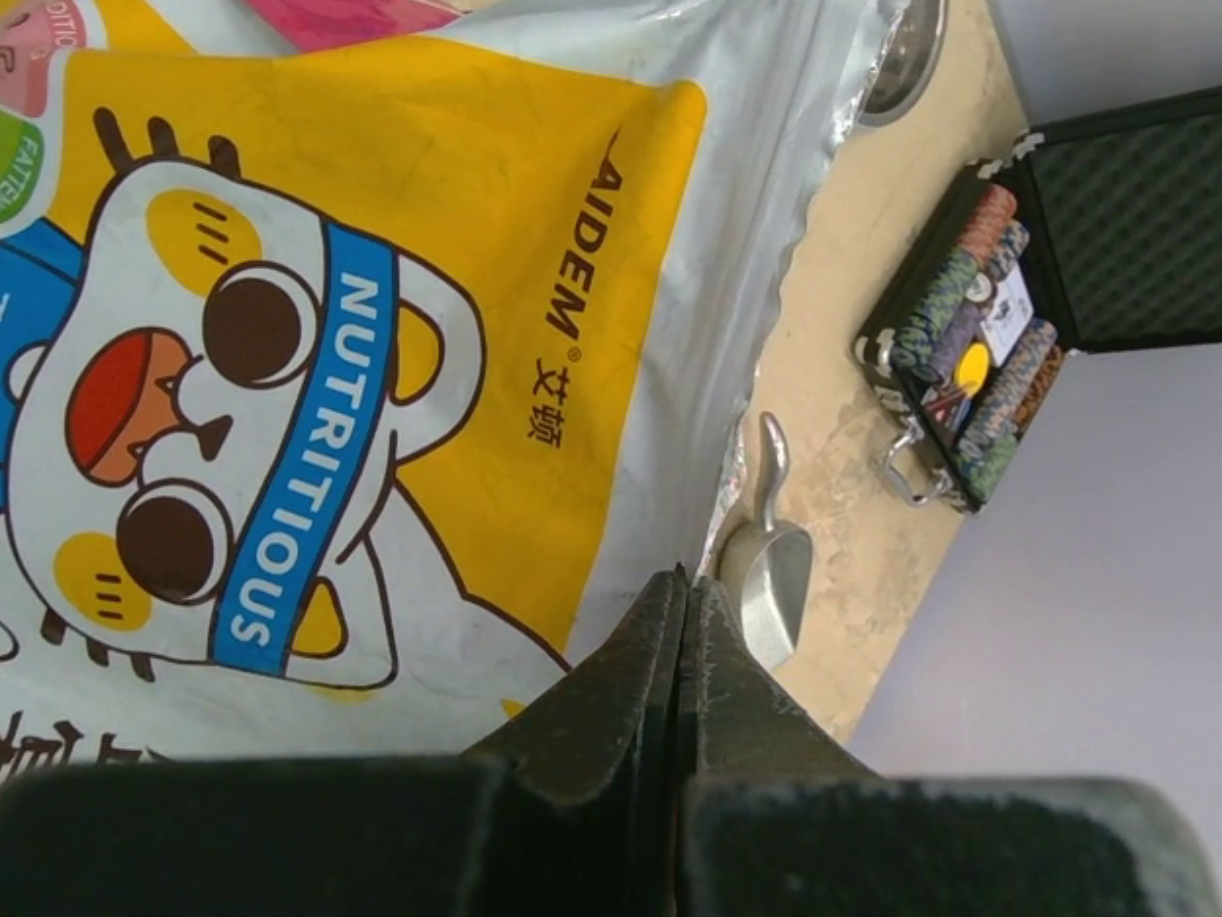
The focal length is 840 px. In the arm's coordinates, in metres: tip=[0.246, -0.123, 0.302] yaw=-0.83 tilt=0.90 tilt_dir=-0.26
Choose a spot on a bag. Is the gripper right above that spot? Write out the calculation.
Bag: at (337, 298)
Spot straight below the gripper: (605, 547)
Gap right in the picture ≈ -0.017 m
Gap up in the picture ≈ 0.040 m
Picture right, in the arm's axes = (cos(yaw), sin(yaw)) = (cos(-0.83), sin(-0.83)) = (0.675, -0.738)
Picture up, in the arm's axes = (-sin(yaw), cos(yaw)) = (0.738, 0.675)
Move = gap right × picture right + gap up × picture up = -0.017 × (0.675, -0.738) + 0.040 × (0.738, 0.675) = (0.018, 0.040) m
Target = tip + move = (0.246, -0.123) + (0.018, 0.040) = (0.264, -0.083) m
Distance to move = √(0.018² + 0.040²) = 0.044 m
Lined up (within 0.02 m)? 0.044 ≥ 0.02, so no
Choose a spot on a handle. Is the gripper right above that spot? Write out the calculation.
Handle: at (774, 447)
Spot straight below the gripper: (605, 547)
Gap right in the picture ≈ 0.320 m
Gap up in the picture ≈ -0.142 m (as if seen from straight overhead; perspective puts the point's pixel above the landing spot)
Picture right, in the arm's axes = (cos(yaw), sin(yaw)) = (cos(-0.83), sin(-0.83)) = (0.675, -0.738)
Picture up, in the arm's axes = (-sin(yaw), cos(yaw)) = (0.738, 0.675)
Move = gap right × picture right + gap up × picture up = 0.320 × (0.675, -0.738) + (-0.142) × (0.738, 0.675) = (0.111, -0.332) m
Target = tip + move = (0.246, -0.123) + (0.111, -0.332) = (0.357, -0.455) m
Distance to move = √(0.111² + (-0.332)²) = 0.350 m
Lined up (within 0.02 m)? 0.350 ≥ 0.02, so no
